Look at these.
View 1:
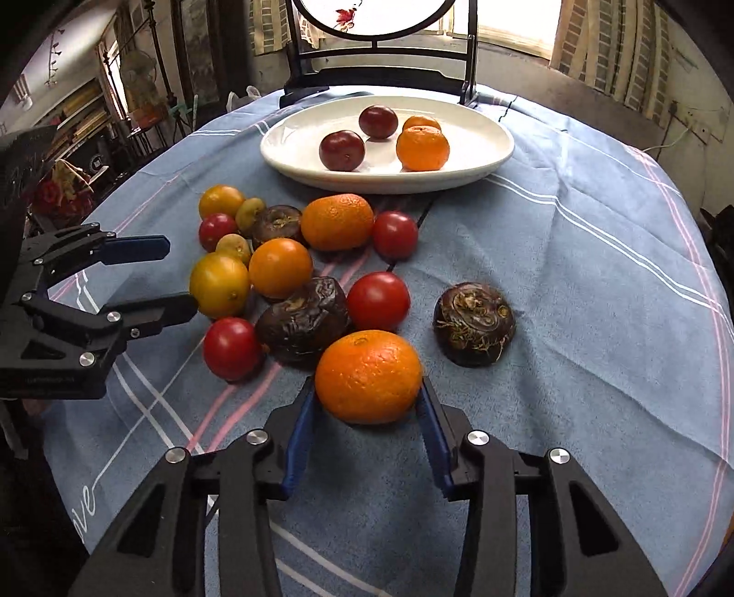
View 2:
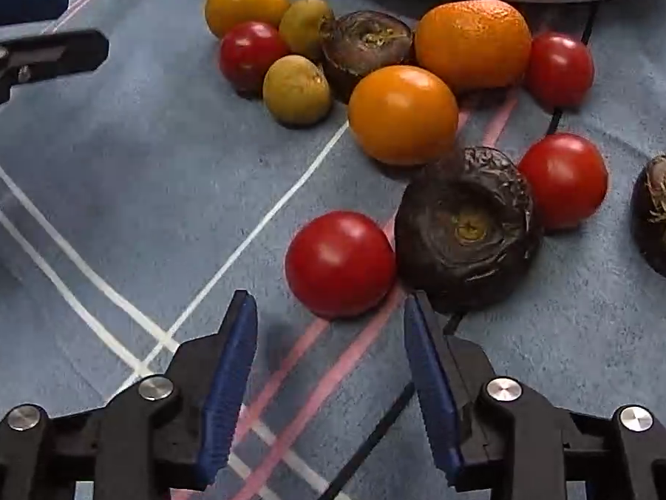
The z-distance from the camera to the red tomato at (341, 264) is 120 mm.
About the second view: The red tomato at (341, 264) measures 31 mm across.
